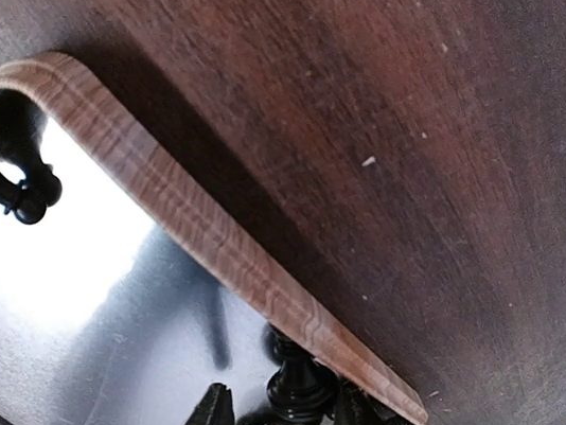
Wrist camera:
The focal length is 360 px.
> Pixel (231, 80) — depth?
Somewhere near 6.2cm.
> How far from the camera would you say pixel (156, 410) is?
11.2cm.
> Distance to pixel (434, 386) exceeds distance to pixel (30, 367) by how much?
2.3cm.
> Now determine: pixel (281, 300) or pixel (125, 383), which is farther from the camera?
Pixel (125, 383) is more distant.
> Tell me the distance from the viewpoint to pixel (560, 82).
Roughly 6.6cm from the viewpoint.
